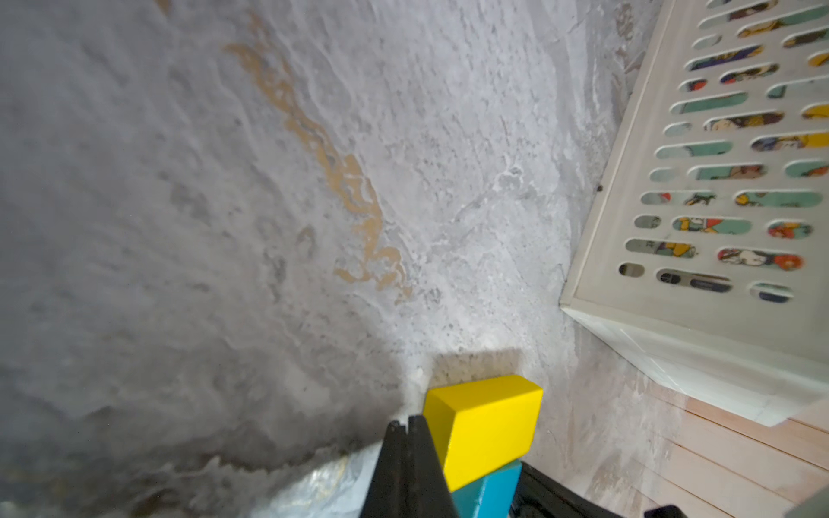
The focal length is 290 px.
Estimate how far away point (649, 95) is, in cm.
16.2
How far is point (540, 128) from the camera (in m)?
0.12
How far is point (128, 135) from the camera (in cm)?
5.1
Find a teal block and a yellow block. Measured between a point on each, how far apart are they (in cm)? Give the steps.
Teal block: pixel (482, 499), depth: about 11.4 cm
Yellow block: pixel (482, 416), depth: about 10.6 cm
Gap in the image plane: about 3.5 cm
Depth gap = 11.4 - 10.6 = 0.8 cm
Distance = sqrt(gap in the image plane^2 + depth gap^2) = sqrt(3.5^2 + 0.8^2) = 3.6 cm
